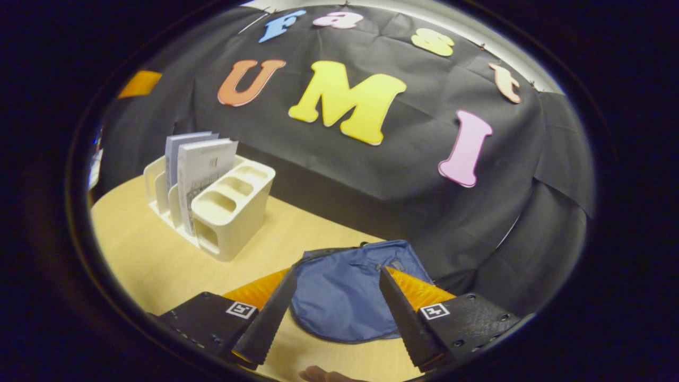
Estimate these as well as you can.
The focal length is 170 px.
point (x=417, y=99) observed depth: 47 cm
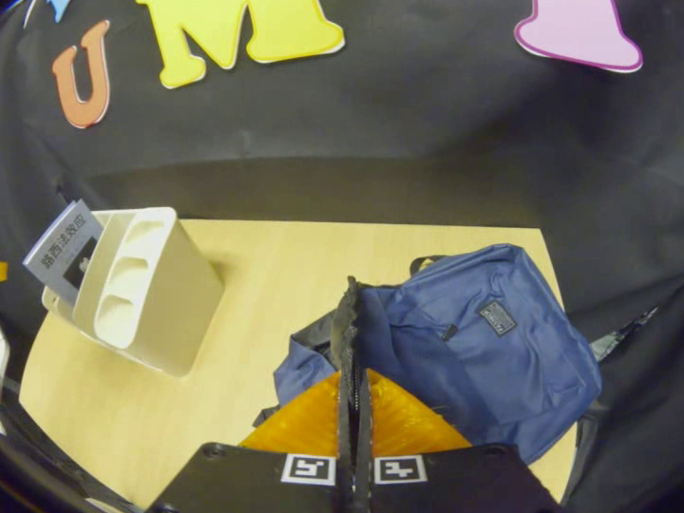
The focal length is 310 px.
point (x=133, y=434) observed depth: 36 cm
